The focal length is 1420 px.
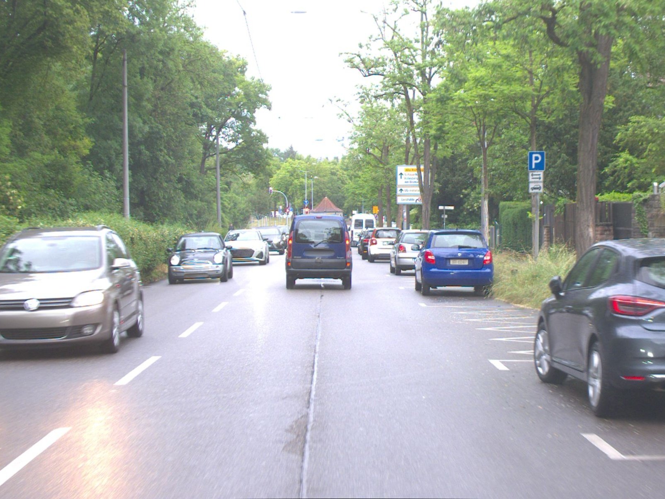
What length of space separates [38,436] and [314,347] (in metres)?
7.76

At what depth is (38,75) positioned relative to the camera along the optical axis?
5211cm

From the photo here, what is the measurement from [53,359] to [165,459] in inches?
304

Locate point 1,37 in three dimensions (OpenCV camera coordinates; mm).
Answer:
(-11997, -7635, 51679)

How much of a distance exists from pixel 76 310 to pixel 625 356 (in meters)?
8.15

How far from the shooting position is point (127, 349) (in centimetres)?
1782

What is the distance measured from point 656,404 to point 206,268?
30.3m

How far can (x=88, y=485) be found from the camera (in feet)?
27.7

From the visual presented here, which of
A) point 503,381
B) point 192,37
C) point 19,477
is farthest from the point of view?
point 192,37

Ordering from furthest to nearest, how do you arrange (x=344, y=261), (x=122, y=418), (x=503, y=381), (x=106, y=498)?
(x=344, y=261)
(x=503, y=381)
(x=122, y=418)
(x=106, y=498)

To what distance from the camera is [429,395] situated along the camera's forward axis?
12985 millimetres

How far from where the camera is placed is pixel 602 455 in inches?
385

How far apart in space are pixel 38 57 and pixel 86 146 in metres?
17.0

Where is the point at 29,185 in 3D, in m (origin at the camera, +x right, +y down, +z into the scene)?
(-11.62, -2.43, 54.81)

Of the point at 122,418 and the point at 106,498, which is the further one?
the point at 122,418

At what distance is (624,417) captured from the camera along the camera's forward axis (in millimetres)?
11321

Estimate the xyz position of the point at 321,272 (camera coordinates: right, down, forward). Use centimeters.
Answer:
(-28, 56, 3382)

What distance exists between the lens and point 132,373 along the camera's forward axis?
1481 centimetres

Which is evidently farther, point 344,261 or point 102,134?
point 102,134

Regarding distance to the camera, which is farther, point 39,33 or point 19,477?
point 39,33

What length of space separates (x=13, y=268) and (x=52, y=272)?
85 cm

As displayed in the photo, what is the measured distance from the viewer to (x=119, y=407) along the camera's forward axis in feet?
39.9

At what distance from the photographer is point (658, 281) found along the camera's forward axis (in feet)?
36.1
